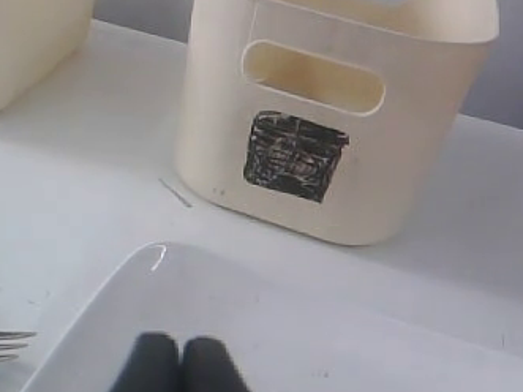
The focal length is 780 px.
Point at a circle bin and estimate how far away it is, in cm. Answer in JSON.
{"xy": [307, 122], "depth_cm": 42.7}
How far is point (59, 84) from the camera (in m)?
0.618
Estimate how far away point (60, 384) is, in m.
0.340
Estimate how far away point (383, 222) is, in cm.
46.1
